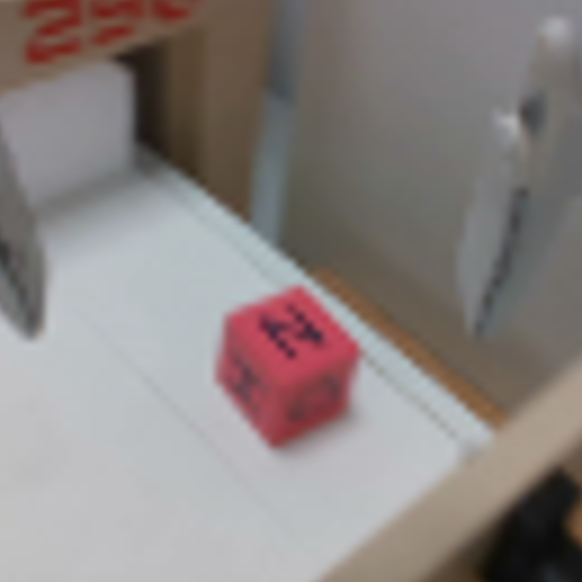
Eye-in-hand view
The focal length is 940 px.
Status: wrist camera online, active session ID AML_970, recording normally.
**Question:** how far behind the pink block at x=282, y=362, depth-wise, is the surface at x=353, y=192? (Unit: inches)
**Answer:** 8.0

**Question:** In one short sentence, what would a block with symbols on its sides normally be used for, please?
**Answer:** It is normally used as a toy for playing, stacking or learning.

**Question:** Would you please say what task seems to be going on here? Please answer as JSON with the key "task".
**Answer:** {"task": "possibly reaching towards an item on a white surface to pick it up, or having just put it down"}

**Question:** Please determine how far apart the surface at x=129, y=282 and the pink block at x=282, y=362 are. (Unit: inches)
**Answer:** 3.7

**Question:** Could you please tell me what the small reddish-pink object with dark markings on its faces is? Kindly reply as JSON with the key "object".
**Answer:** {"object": "cube-shaped block"}

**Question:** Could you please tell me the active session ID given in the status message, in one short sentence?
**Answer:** The active session ID is AML_970.

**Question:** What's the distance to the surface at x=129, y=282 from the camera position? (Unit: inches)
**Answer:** 14.7

